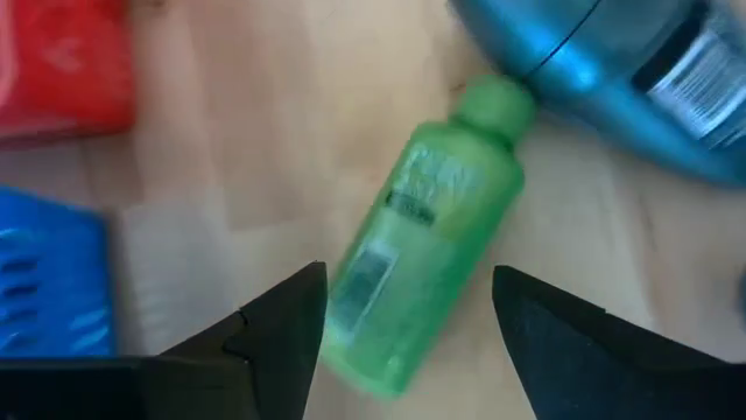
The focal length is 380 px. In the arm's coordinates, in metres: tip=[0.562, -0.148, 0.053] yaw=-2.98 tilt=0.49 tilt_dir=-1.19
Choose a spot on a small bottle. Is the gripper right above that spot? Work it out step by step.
Small bottle: pixel (422, 268)
Spot straight below the gripper: (412, 277)
Gap right in the image ~ 0.004 m
Gap up in the image ~ 0.003 m
Image right, in the arm's axes = (cos(yaw), sin(yaw)) = (cos(-2.98), sin(-2.98)) = (-0.987, -0.161)
Image up, in the arm's axes = (-sin(yaw), cos(yaw)) = (0.161, -0.987)
Move = gap right * image right + gap up * image up = 0.004 * (-0.987, -0.161) + 0.003 * (0.161, -0.987) = (-0.003, -0.004) m
Goal = tip + move = (0.562, -0.148) + (-0.003, -0.004) = (0.559, -0.152) m
Distance to move = sqrt((-0.003)**2 + (-0.004)**2) = 0.005 m
Lined up (within 0.02 m)? 0.005 < 0.02, so yes
